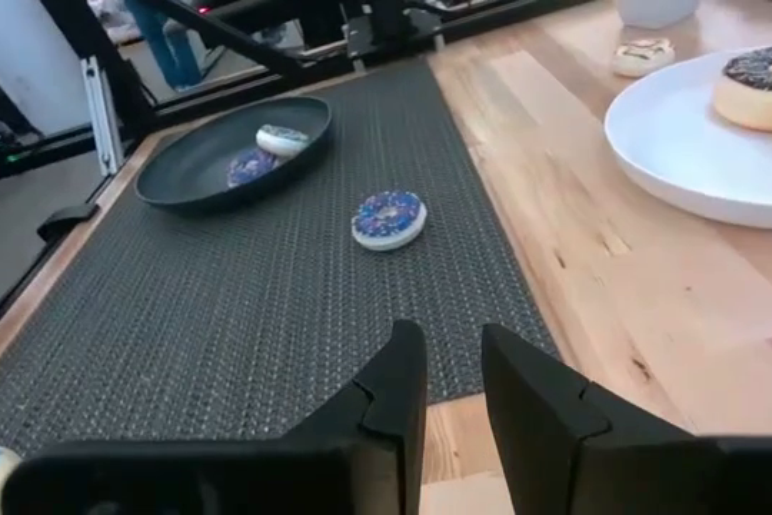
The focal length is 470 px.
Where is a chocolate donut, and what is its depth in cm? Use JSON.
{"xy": [748, 70], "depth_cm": 29.9}
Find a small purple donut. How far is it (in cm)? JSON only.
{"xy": [253, 163], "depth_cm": 41.7}
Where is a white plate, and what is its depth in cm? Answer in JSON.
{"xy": [748, 178], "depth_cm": 26.3}
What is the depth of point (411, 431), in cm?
7.0
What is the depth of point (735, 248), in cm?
23.3
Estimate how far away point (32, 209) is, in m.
0.520
